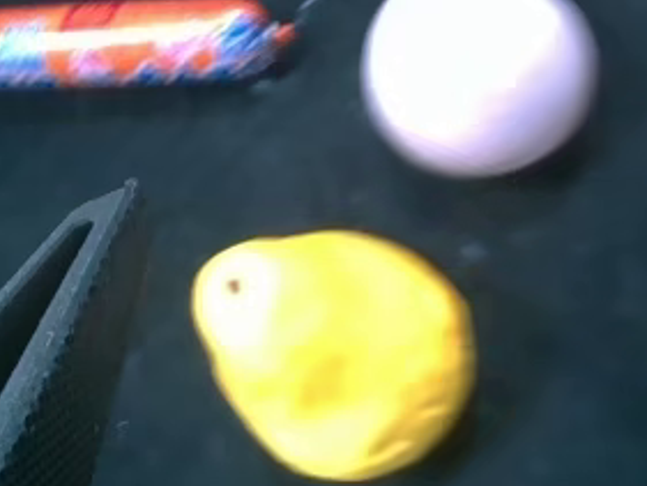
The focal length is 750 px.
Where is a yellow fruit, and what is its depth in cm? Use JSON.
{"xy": [332, 358], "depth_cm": 17.6}
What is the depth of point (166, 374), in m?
0.25
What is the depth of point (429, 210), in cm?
25.1
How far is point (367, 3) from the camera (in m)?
0.28
